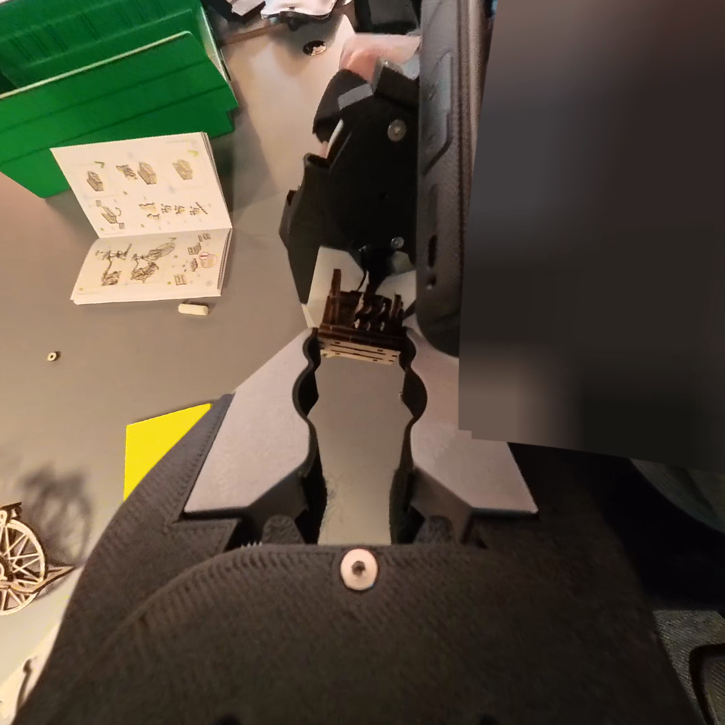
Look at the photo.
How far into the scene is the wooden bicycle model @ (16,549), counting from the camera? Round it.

approximately 23 centimetres

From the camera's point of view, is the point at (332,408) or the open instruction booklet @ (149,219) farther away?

the open instruction booklet @ (149,219)

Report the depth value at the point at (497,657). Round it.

approximately 4 centimetres

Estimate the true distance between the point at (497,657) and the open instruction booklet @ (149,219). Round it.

approximately 44 centimetres

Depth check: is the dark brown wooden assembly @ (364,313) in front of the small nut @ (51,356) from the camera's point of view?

yes

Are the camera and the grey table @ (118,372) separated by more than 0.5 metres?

no

